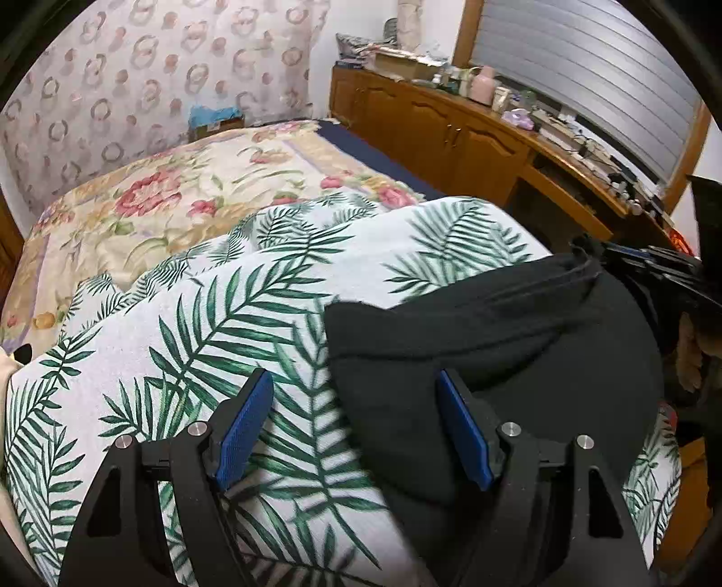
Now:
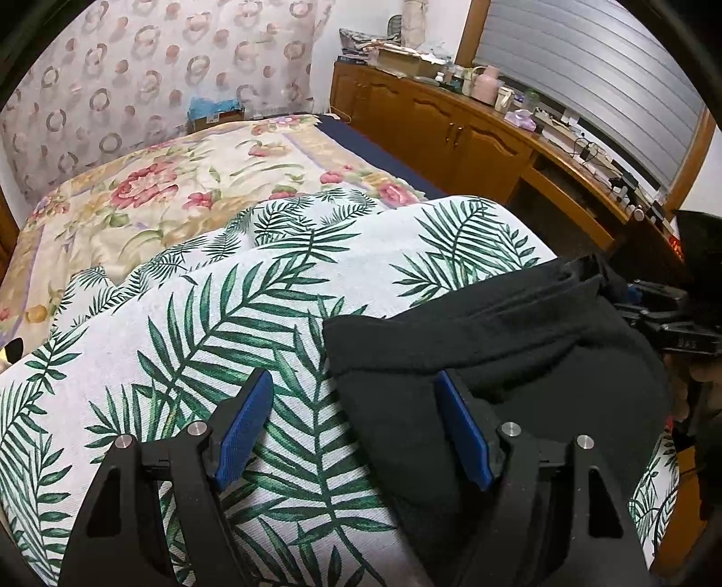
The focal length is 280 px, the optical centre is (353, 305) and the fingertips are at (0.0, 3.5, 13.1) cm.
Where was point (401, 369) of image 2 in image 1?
[396, 355]
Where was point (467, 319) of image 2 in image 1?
[461, 310]
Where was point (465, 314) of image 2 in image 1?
[457, 305]
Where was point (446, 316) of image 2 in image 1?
[439, 308]
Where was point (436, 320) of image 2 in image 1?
[430, 311]
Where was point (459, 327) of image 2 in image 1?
[454, 316]
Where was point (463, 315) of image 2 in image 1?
[455, 307]
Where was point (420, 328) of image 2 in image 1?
[416, 317]
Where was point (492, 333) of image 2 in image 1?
[487, 322]
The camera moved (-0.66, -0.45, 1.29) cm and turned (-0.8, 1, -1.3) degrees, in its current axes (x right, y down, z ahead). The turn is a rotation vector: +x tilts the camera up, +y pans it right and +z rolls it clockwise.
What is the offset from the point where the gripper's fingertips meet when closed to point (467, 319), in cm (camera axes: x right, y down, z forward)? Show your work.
Same point in image 1: (461, 310)
Lens distortion: too large to triangulate
Depth ≈ 14.6 cm
Right of the camera ≈ 6.3 cm
Down from the camera ≈ 0.8 cm
Offset = (right, down, depth) - fingertips = (6.3, 0.8, 14.6) - (0.0, 3.5, 13.1) = (6.3, -2.7, 1.5) cm
Between the fingers? no
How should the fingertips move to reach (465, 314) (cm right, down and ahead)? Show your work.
Same point in image 1: (457, 305)
Lens distortion: too large to triangulate
Depth ≈ 15.3 cm
Right of the camera ≈ 6.5 cm
Down from the camera ≈ 0.5 cm
Offset = (right, down, depth) - fingertips = (6.5, 0.5, 15.3) - (0.0, 3.5, 13.1) = (6.5, -3.0, 2.2) cm
Between the fingers? no
